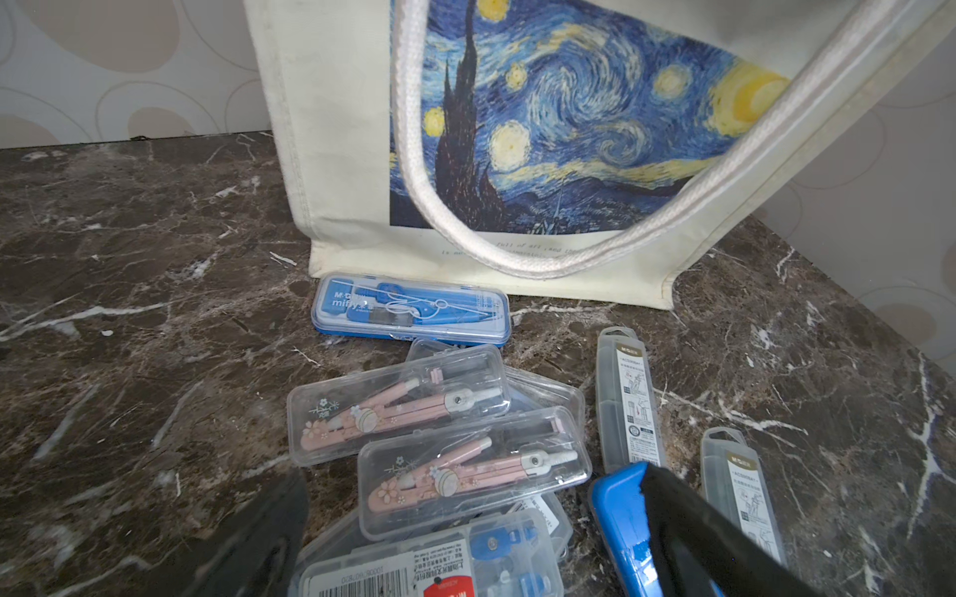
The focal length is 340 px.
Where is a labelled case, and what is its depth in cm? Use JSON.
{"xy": [400, 399], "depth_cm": 21.4}
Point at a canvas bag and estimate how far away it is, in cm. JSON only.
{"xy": [542, 148], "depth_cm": 22.8}
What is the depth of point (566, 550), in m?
0.207
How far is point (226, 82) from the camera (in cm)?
37.0
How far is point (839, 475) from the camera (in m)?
0.283
